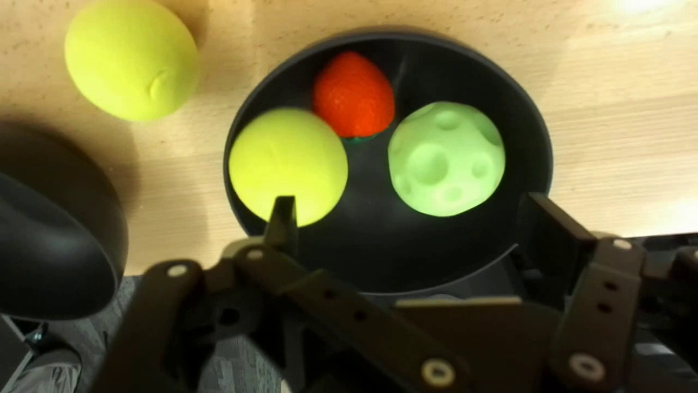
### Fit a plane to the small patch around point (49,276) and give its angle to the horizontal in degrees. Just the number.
64

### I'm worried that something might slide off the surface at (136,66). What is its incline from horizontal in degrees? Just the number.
31

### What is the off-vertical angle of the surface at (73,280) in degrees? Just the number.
27

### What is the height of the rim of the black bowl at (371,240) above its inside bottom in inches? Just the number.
2.4

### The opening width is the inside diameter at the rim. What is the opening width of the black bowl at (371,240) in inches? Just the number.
6.4

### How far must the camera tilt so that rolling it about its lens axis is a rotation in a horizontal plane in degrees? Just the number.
41

